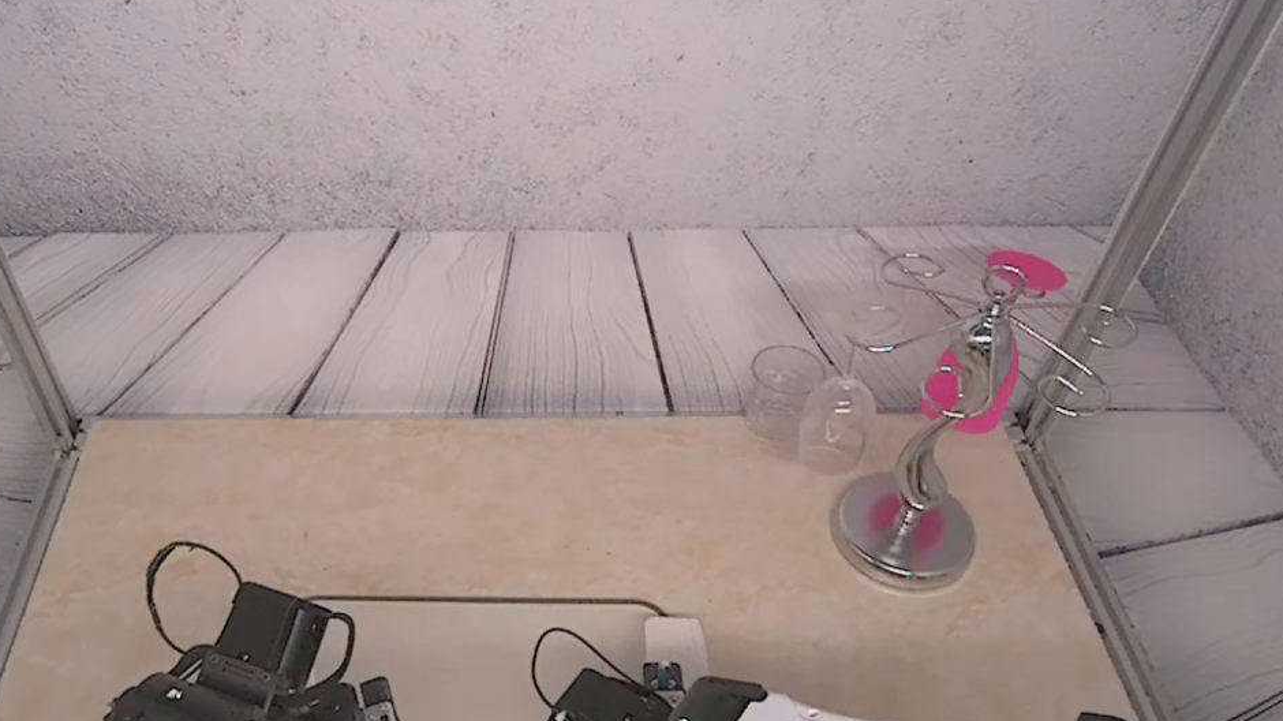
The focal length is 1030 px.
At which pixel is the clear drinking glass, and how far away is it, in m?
(777, 374), 1.219 m
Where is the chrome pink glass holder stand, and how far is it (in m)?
(889, 531), 1.118 m
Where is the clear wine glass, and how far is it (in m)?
(837, 417), 1.032 m
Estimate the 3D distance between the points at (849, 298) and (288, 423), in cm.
66.6
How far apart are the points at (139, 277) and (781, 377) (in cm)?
74.0
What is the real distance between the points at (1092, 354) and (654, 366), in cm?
49.1
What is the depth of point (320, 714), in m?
0.759
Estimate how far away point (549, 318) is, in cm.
116.3
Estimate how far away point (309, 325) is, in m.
1.178
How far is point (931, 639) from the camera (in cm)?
103.9
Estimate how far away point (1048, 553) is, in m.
1.112
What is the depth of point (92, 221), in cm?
107.0
